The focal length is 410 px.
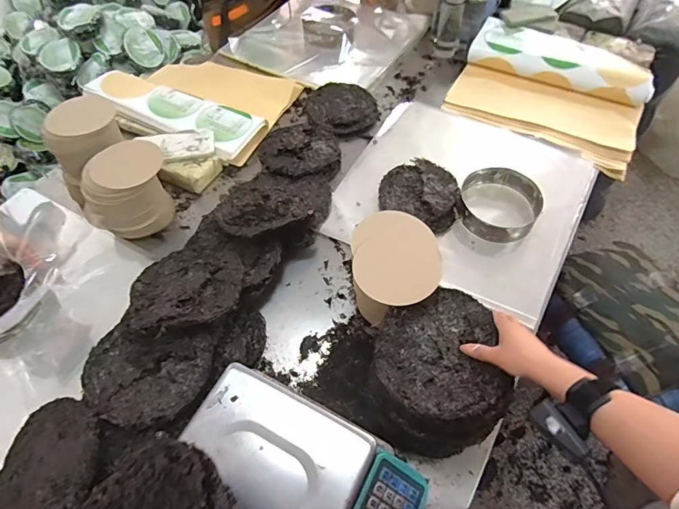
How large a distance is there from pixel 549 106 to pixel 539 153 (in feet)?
0.619

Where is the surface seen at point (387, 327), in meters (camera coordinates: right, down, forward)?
(0.073, 0.113, 0.638)

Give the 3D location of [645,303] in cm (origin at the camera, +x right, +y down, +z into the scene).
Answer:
(72.0, 11.4, 97.0)

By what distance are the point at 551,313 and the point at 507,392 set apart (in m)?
0.563

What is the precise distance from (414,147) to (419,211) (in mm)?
213

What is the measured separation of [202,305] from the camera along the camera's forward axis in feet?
2.340

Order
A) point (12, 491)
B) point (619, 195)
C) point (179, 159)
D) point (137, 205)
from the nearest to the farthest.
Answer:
point (12, 491)
point (137, 205)
point (179, 159)
point (619, 195)

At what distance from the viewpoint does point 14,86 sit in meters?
1.653

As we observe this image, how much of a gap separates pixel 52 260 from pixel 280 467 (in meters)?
0.638

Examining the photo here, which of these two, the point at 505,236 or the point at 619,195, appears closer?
the point at 505,236

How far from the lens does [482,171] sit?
36.61 inches

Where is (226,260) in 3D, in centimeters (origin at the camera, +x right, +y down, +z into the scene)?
(-20.9, 1.2, 76.9)

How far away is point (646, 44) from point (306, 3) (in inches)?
44.75

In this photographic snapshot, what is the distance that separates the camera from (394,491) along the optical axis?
0.529m

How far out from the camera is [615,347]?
0.920 m

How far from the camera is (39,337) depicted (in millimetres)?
812

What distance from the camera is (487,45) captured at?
3.954ft

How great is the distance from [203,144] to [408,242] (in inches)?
22.84

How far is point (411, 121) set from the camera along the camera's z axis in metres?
1.110

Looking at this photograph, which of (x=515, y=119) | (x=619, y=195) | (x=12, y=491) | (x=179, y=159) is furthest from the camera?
(x=619, y=195)

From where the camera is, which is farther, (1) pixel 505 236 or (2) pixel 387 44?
(2) pixel 387 44

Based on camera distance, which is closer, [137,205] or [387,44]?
[137,205]

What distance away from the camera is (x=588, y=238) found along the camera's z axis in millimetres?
1697
